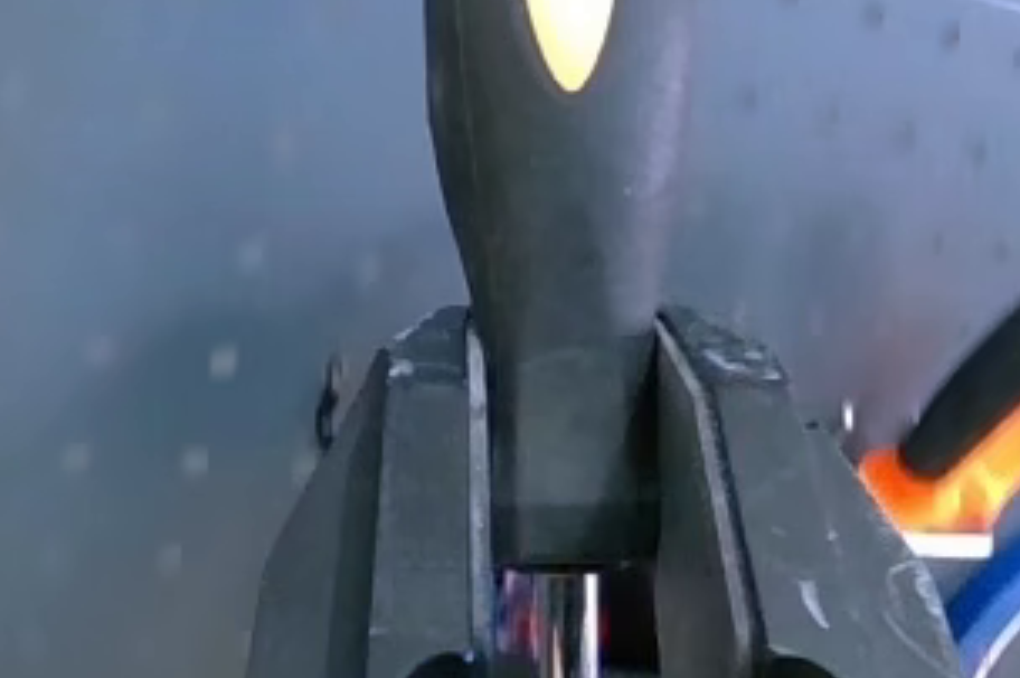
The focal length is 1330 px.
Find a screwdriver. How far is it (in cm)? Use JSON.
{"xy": [555, 11], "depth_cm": 11.5}
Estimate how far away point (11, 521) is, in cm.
26.4
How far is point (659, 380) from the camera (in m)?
0.119
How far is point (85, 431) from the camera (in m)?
0.260
